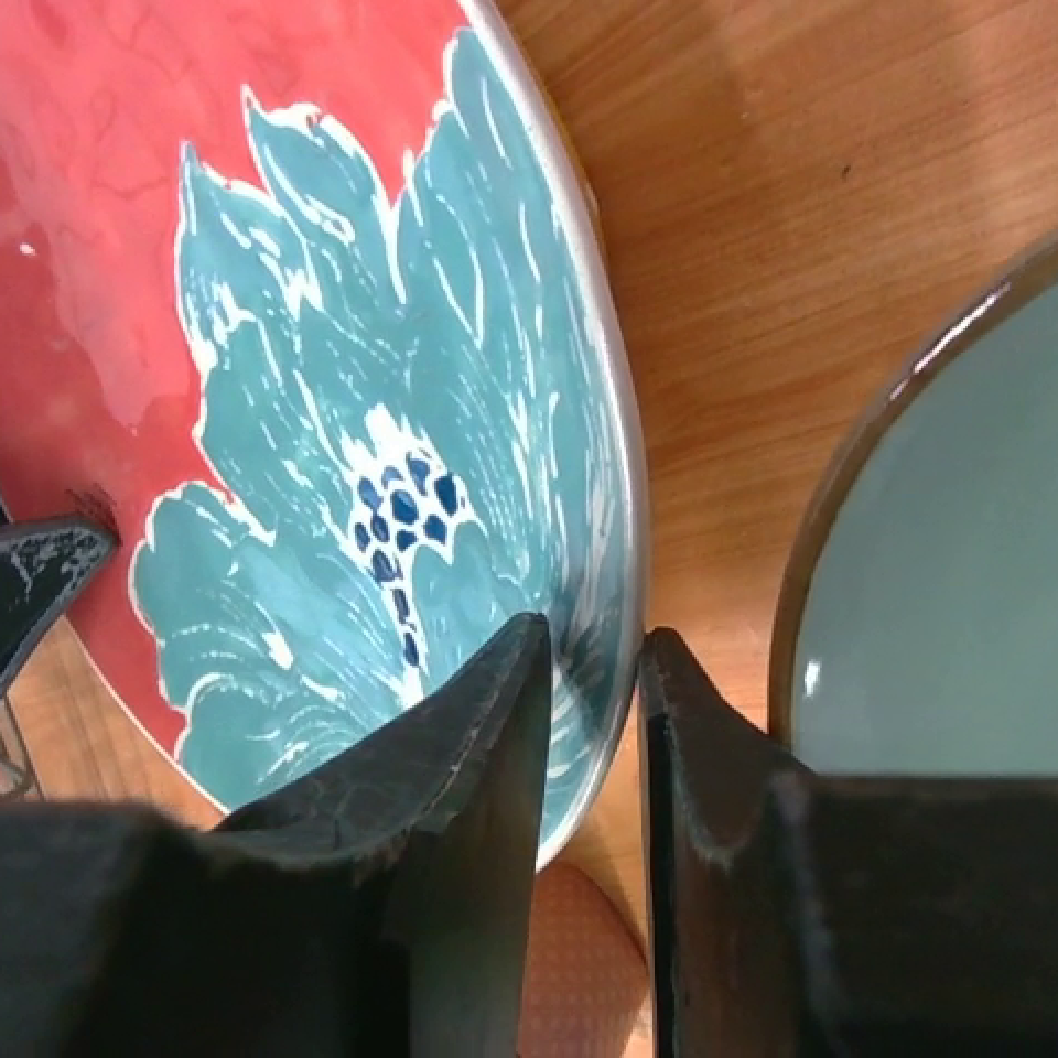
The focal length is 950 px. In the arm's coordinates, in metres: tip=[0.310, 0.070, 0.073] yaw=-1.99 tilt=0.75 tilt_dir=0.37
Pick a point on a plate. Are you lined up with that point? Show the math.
Plate: pixel (243, 199)
Going straight down, the gripper lands at: (589, 637)
Gap right in the picture: about -0.101 m
Gap up in the picture: about 0.064 m
Picture right, in the arm's axes = (cos(yaw), sin(yaw)) = (cos(-1.99), sin(-1.99)) = (-0.407, -0.913)
Picture up, in the arm's axes = (-sin(yaw), cos(yaw)) = (0.913, -0.407)
Move = gap right * picture right + gap up * picture up = -0.101 * (-0.407, -0.913) + 0.064 * (0.913, -0.407) = (0.100, 0.066) m
Target = tip + move = (0.310, 0.070) + (0.100, 0.066) = (0.410, 0.136) m
Length of the move = sqrt(0.100^2 + 0.066^2) = 0.120 m
Lined up (within 0.02 m)? 0.120 >= 0.02, so no
